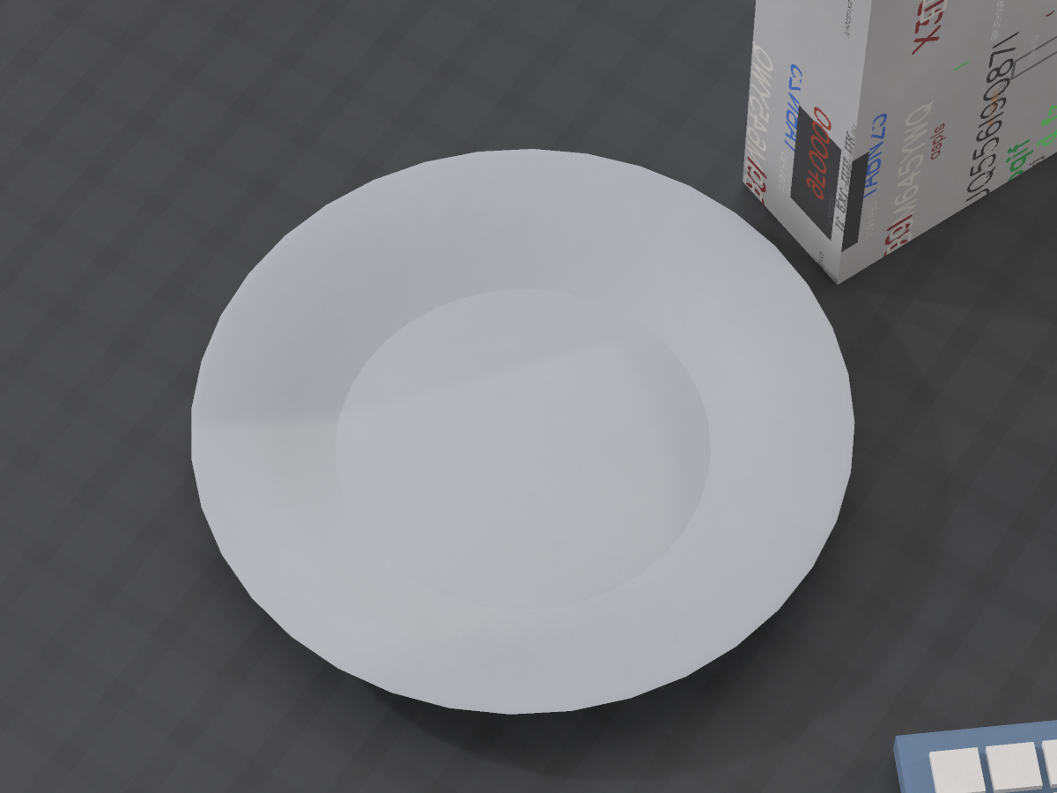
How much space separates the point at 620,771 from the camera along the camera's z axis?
3.528 ft

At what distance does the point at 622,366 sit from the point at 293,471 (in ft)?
0.414

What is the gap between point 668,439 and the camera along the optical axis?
1140mm

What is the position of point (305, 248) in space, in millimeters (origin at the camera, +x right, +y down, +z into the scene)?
(-82, -54, 1166)

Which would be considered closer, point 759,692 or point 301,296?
point 759,692

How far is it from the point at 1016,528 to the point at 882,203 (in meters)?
0.128

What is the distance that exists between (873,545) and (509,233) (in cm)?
18.1

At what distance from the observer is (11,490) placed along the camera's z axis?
1.137 metres

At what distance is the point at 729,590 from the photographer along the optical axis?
109.3cm

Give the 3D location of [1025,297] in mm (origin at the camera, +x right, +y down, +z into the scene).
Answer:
(184, -37, 1176)

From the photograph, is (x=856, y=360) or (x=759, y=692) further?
(x=856, y=360)

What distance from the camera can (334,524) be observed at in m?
1.120

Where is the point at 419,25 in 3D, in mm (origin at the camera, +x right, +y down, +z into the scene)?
(-43, -145, 1248)

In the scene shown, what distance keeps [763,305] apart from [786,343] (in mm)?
18

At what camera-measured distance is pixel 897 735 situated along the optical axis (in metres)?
1.081

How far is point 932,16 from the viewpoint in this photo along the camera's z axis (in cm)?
107.2

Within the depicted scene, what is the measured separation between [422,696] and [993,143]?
302 millimetres

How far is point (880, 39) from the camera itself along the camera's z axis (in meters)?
1.061

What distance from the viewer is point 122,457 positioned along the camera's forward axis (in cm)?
114.4

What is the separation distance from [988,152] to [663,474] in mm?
175
